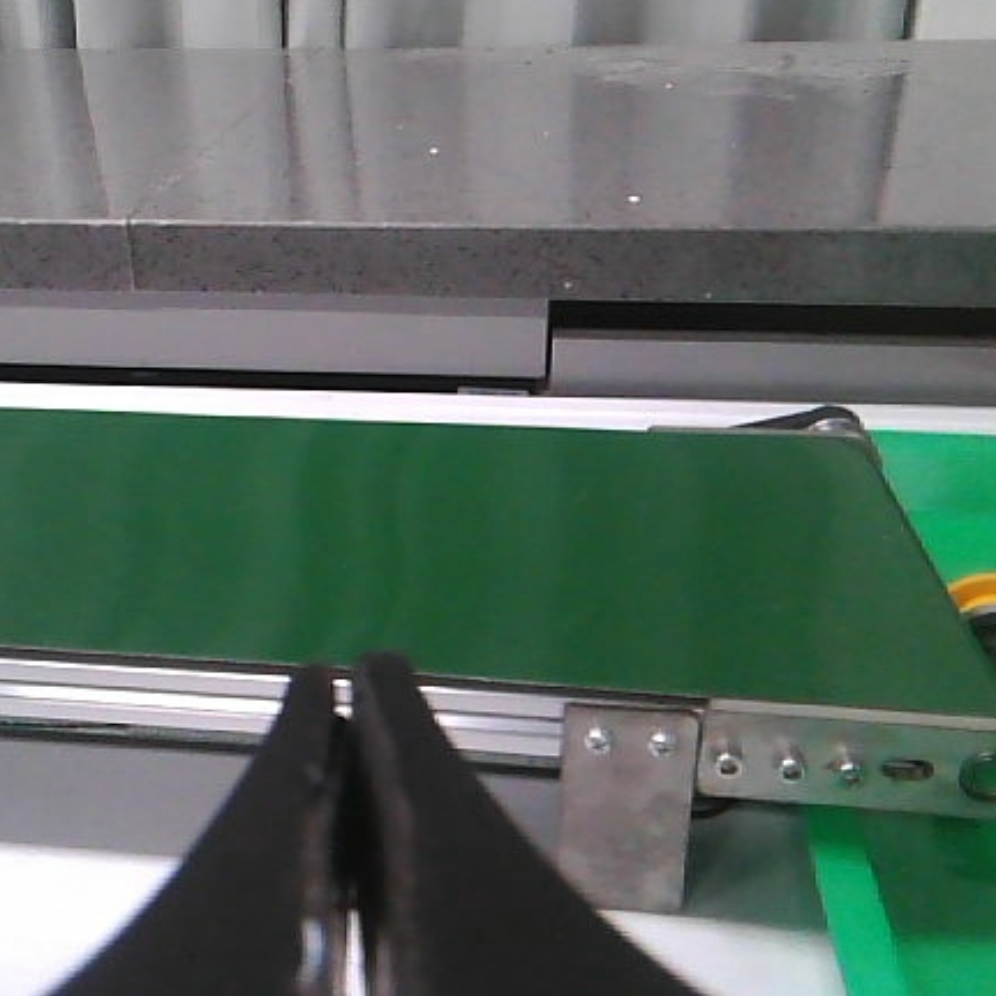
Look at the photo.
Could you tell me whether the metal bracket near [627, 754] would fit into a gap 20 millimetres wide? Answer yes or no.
No.
